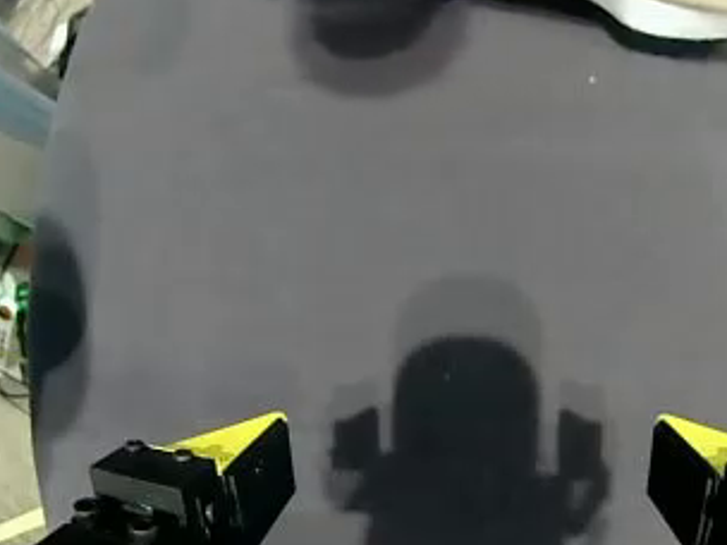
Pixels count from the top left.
Question: In the actual world, the spot at pixel (412, 302) is how far from the spot at pixel (412, 201)?
A: 3.0in
B: 1.9in
Answer: B

Question: How far is the spot at pixel (591, 206) located from the spot at pixel (328, 178)?
A: 48.1in
B: 5.2in
C: 11.0in
D: 23.0in
Answer: B

Question: i need the depth for the spot at pixel (591, 206)
A: 8.8in
B: 18.3in
C: 4.3in
Answer: A

Question: Determine whether the spot at pixel (622, 285) or the spot at pixel (328, 178) is closer to the camera.
A: the spot at pixel (328, 178)
B: the spot at pixel (622, 285)
Answer: B

Question: Which is at a greater distance from the camera, the spot at pixel (235, 56) or the spot at pixel (412, 302)?
A: the spot at pixel (235, 56)
B: the spot at pixel (412, 302)
Answer: A

Question: What depth would a depth sensor at the camera report for the spot at pixel (622, 29)?
A: 9.0in
B: 5.6in
Answer: A

Question: What is the distance between the spot at pixel (622, 285) and the spot at pixel (235, 56), measured point to point?
A: 10.0in
B: 2.2in
C: 1.0in
D: 4.7in
Answer: A

